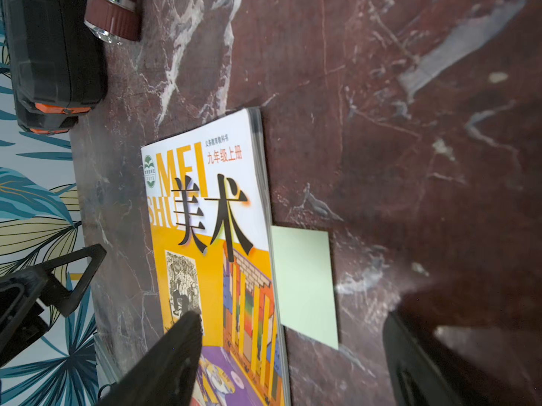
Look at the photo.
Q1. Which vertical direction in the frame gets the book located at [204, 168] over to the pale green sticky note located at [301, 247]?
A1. Down.

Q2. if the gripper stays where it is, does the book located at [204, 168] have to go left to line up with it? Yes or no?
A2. No.

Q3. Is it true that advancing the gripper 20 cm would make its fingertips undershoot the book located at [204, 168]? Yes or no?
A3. No.

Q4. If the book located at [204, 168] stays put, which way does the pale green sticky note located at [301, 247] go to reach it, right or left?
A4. Left.

